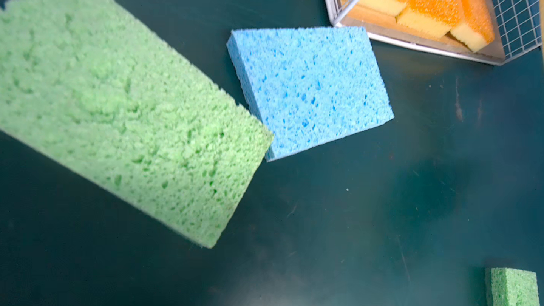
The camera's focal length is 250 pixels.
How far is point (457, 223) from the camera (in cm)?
25.2
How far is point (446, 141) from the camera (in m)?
0.261
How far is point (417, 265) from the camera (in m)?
0.216
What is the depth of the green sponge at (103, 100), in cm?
10.7
